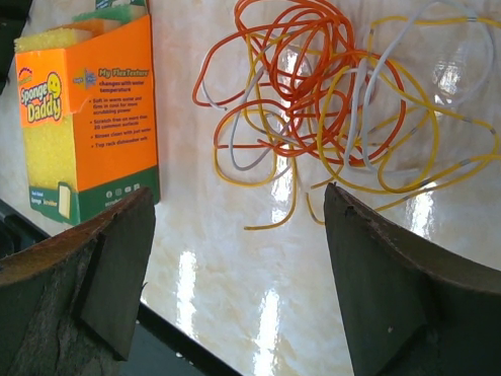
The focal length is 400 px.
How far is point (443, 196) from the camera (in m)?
0.18
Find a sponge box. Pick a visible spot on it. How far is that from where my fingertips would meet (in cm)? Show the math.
Where the fingertips would meet: at (239, 195), depth ~ 14.9 cm
Sponge box: at (86, 106), depth ~ 24.7 cm
Forward = object depth - fingertip depth = 24.7 - 14.9 = 9.8 cm
Right of the fingertips ~ -9.8 cm
Down from the fingertips ~ -4.2 cm
Straight-line distance = sqrt(forward**2 + right**2 + down**2) = sqrt(9.8**2 + (-9.8)**2 + (-4.2)**2) = 14.5 cm
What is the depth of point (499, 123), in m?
0.16
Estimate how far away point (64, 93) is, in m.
0.24
